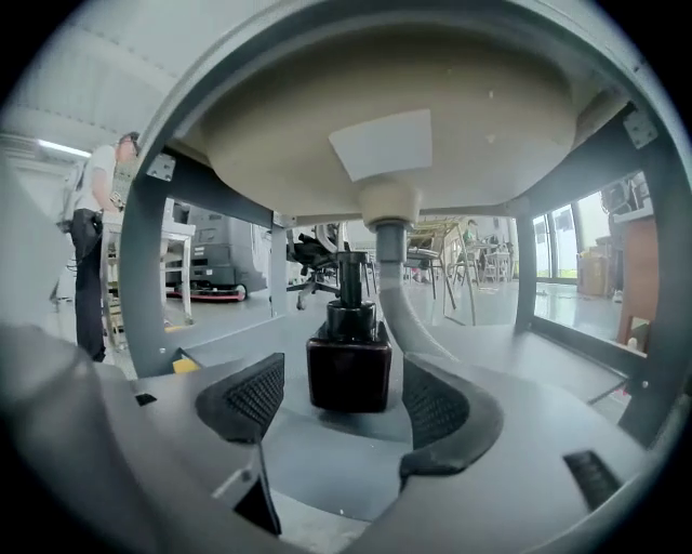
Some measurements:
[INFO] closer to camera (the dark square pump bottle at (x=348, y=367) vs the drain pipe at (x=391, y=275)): dark square pump bottle
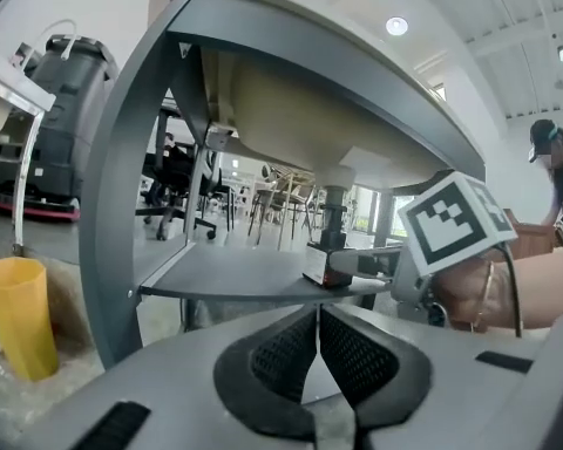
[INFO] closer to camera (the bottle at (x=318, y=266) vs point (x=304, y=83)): point (x=304, y=83)
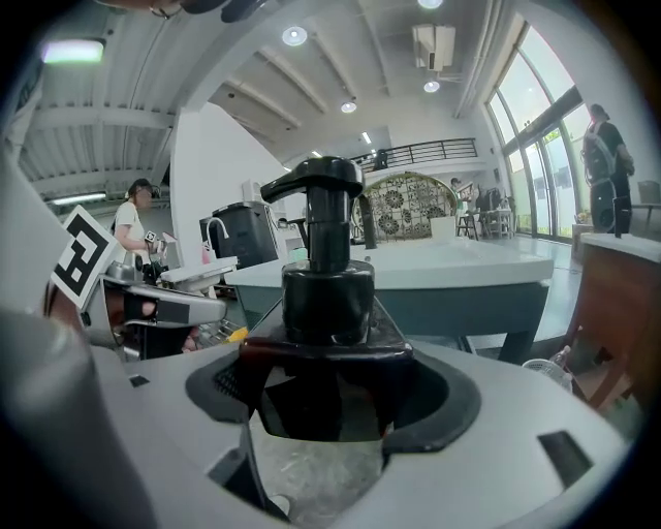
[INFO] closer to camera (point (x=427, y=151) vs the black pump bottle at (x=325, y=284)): black pump bottle at (x=325, y=284)
